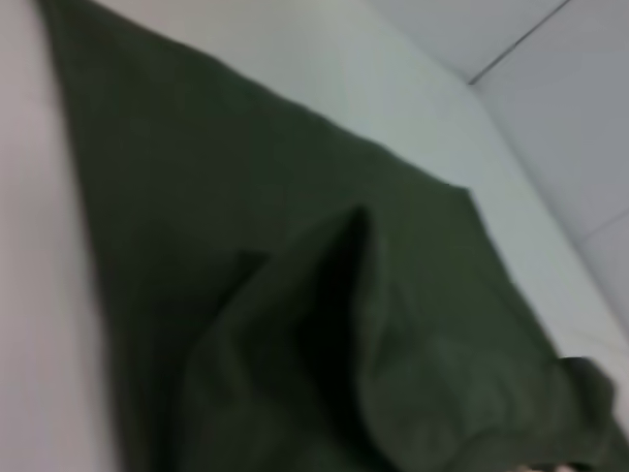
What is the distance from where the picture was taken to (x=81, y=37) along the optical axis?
0.368m

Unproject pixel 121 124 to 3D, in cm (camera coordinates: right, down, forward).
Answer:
(-10.6, -6.1, 34.7)

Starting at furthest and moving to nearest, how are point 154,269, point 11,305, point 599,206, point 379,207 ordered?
point 599,206, point 379,207, point 154,269, point 11,305

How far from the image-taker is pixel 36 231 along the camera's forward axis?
26.6 centimetres

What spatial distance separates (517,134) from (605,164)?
0.154 meters

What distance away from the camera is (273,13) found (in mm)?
635

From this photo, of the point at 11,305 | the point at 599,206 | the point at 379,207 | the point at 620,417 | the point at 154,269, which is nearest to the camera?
the point at 11,305

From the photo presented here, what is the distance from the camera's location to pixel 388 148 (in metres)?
0.646

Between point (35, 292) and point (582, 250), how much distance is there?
0.849 metres

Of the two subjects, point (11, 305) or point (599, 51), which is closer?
point (11, 305)

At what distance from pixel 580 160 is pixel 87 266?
86.3 cm

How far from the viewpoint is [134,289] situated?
283 millimetres

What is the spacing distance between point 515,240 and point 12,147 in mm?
624

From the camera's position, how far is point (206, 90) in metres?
0.437

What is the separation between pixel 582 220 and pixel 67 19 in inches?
31.23

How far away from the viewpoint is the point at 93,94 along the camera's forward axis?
0.346 metres

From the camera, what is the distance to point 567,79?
1005 millimetres

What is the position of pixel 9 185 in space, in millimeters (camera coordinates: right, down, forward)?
(-130, -22, 270)

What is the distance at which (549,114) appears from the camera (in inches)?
39.92

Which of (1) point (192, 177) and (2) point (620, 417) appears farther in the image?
(2) point (620, 417)

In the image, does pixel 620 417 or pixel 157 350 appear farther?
pixel 620 417

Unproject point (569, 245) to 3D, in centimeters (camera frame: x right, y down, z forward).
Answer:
(38.1, 1.4, 95.0)

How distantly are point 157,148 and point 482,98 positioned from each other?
0.857 meters
